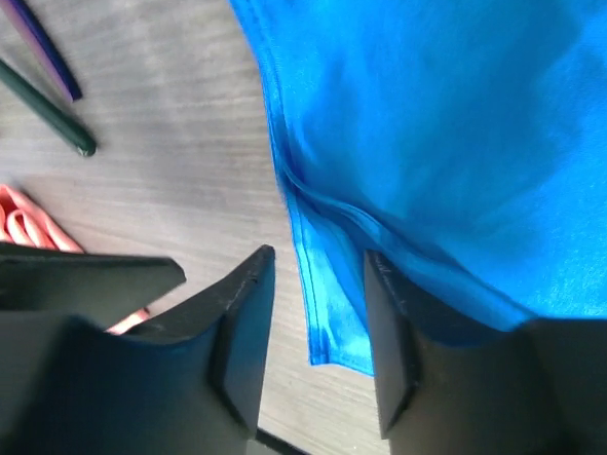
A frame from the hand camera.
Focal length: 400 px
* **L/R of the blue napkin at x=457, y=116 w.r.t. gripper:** Right
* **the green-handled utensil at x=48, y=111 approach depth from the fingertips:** 12 cm
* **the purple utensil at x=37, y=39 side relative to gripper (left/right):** Left
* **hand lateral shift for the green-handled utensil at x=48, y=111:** 17 cm to the left
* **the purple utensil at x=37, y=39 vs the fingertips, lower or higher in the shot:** Higher
